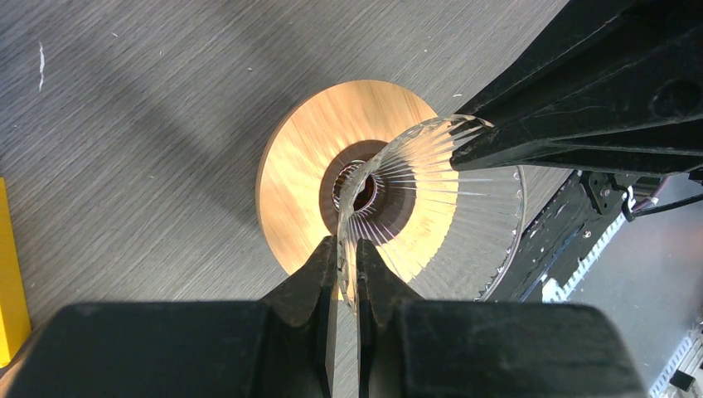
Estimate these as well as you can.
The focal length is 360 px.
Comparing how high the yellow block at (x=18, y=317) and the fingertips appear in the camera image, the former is lower.
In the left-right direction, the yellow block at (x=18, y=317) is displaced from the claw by 188 mm to the left.
